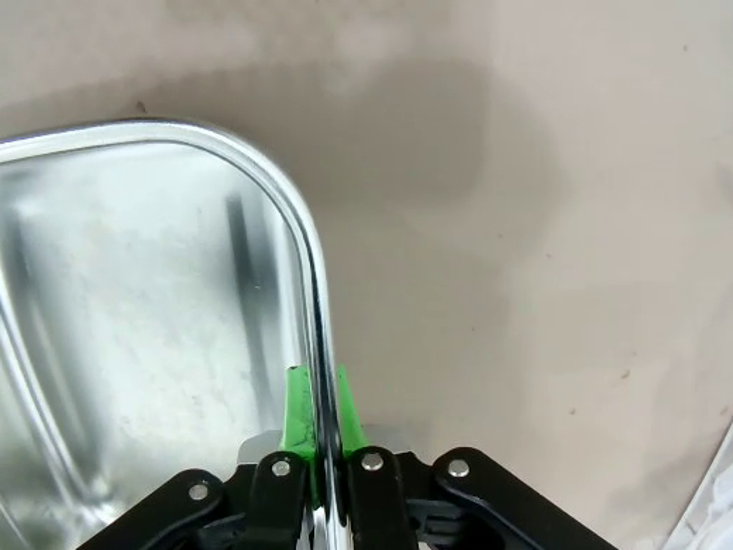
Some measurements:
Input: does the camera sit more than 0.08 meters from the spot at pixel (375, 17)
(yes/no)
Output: Yes
